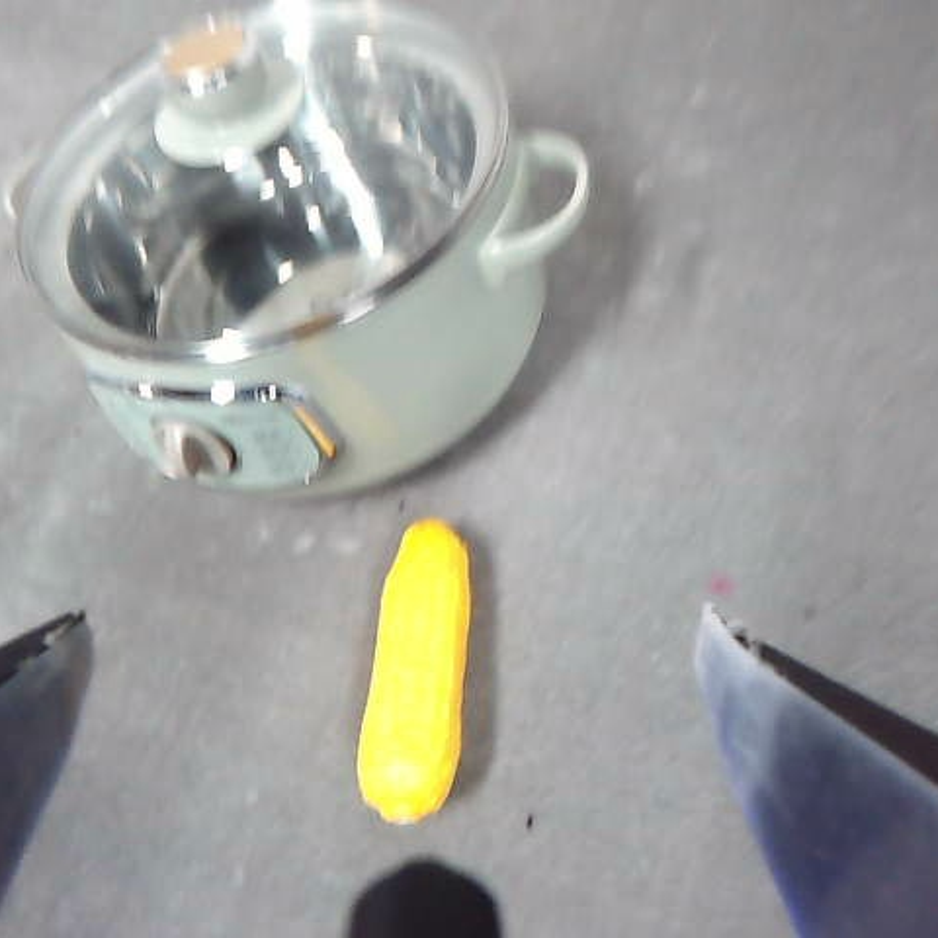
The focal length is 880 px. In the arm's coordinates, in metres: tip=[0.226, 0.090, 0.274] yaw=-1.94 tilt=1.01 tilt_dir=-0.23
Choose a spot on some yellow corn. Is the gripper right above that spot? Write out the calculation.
Yellow corn: at (409, 733)
Going straight down, the gripper lands at: (549, 919)
Error right in the picture ≈ -0.048 m
Error up in the picture ≈ 0.063 m
Picture right, in the arm's axes = (cos(yaw), sin(yaw)) = (cos(-1.94), sin(-1.94)) = (-0.361, -0.933)
Picture up, in the arm's axes = (-sin(yaw), cos(yaw)) = (0.933, -0.361)
Move = error right · picture right + error up · picture up = -0.048 · (-0.361, -0.933) + 0.063 · (0.933, -0.361) = (0.076, 0.022) m
Goal = tip + move = (0.226, 0.090) + (0.076, 0.022) = (0.302, 0.112) m
Length of the move = √(0.076² + 0.022²) = 0.079 m
Lined up (within 0.02 m)? 0.079 ≥ 0.02, so no
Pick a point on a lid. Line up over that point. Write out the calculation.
Lid: at (200, 151)
Going straight down, the gripper lands at: (549, 919)
Error right in the picture ≈ -0.116 m
Error up in the picture ≈ 0.279 m
Picture right, in the arm's axes = (cos(yaw), sin(yaw)) = (cos(-1.94), sin(-1.94)) = (-0.361, -0.933)
Picture up, in the arm's axes = (-sin(yaw), cos(yaw)) = (0.933, -0.361)
Move = error right · picture right + error up · picture up = -0.116 · (-0.361, -0.933) + 0.279 · (0.933, -0.361) = (0.302, 0.008) m
Goal = tip + move = (0.226, 0.090) + (0.302, 0.008) = (0.528, 0.098) m
Length of the move = √(0.302² + 0.008²) = 0.302 m
Lined up to begin with (within 0.02 m)? 0.302 ≥ 0.02, so no
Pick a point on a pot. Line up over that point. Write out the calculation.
Pot: at (278, 243)
Going straight down, the gripper lands at: (549, 919)
Error right in the picture ≈ -0.122 m
Error up in the picture ≈ 0.346 m
Picture right, in the arm's axes = (cos(yaw), sin(yaw)) = (cos(-1.94), sin(-1.94)) = (-0.361, -0.933)
Picture up, in the arm's axes = (-sin(yaw), cos(yaw)) = (0.933, -0.361)
Move = error right · picture right + error up · picture up = -0.122 · (-0.361, -0.933) + 0.346 · (0.933, -0.361) = (0.367, -0.011) m
Goal = tip + move = (0.226, 0.090) + (0.367, -0.011) = (0.593, 0.079) m
Length of the move = √(0.367² + (-0.011)²) = 0.367 m
Lined up to begin with (within 0.02 m)? 0.367 ≥ 0.02, so no
